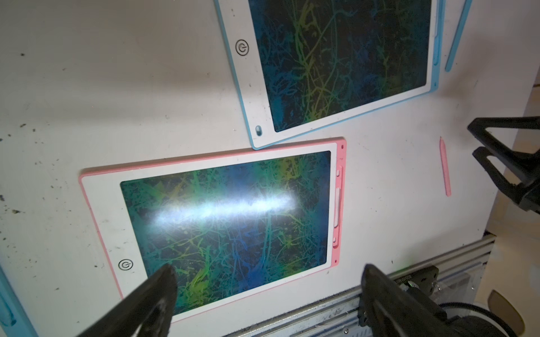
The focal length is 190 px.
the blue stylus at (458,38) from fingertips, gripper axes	right by 274 mm / up by 123 mm / forward by 259 mm
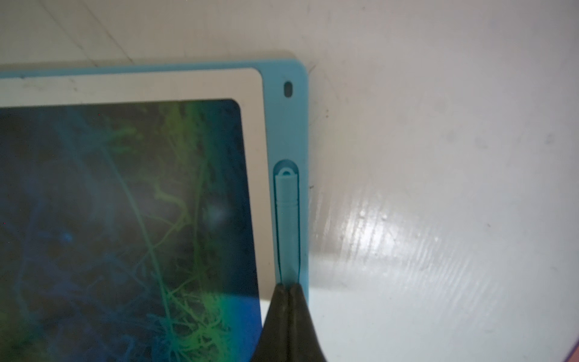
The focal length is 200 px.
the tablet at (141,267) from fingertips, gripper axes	left by 67 mm / up by 13 mm / forward by 3 mm
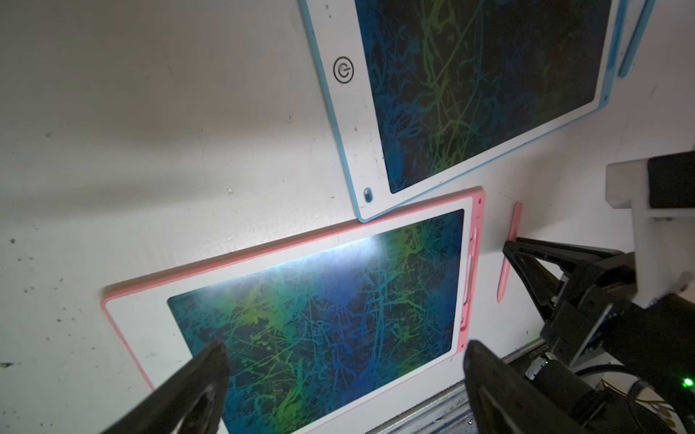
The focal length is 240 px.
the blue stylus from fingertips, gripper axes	right by 288 mm / up by 117 mm / forward by 226 mm
